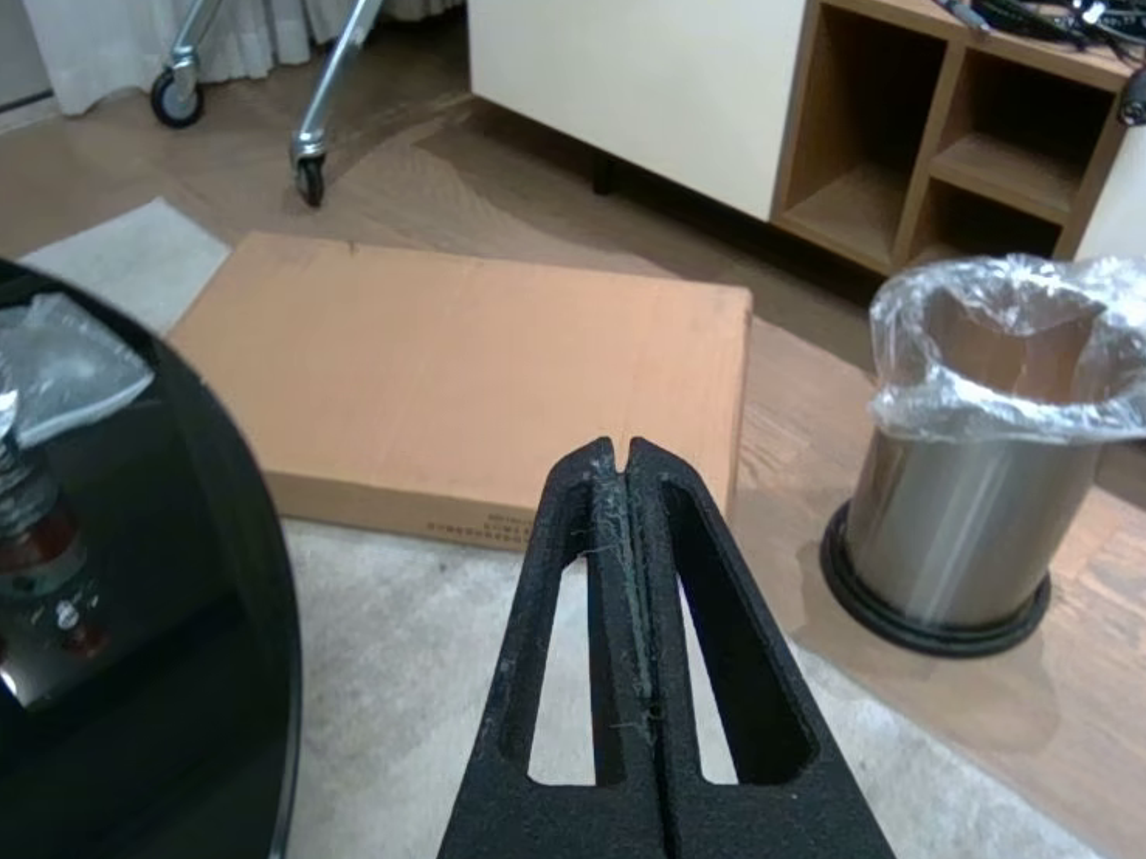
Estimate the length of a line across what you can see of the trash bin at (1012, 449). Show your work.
Real span ~ 37.6 cm
Edge pixels: (970, 655), (1051, 262)
Span in the image = sqrt((1051 - 970)**2 + (655 - 262)**2) = 401 px
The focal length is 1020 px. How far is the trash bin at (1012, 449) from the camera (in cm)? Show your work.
Distance from the camera = focal length * real span / span in the image = 1020 * 37.6 / 401 = 95.6 cm
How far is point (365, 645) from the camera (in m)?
1.020
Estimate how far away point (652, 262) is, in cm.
151.0
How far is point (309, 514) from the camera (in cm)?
111.7
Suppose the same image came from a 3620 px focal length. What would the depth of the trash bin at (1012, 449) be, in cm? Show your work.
Distance from the camera = focal length * real span / span in the image = 3620 * 37.6 / 401 = 339.4 cm
